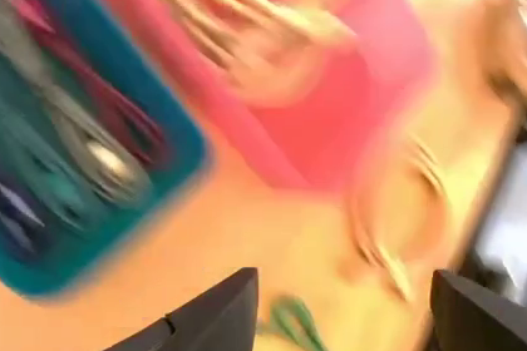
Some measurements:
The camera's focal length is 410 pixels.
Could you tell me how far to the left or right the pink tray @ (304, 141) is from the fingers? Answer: Just about 1.3cm to the left.
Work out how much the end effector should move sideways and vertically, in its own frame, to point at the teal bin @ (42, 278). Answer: You'd move 15.2cm to the left and 5.0cm down.
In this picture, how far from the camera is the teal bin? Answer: The camera is 21.5cm from the teal bin.
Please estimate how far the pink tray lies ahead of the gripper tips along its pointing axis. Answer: Approximately 25.9cm.
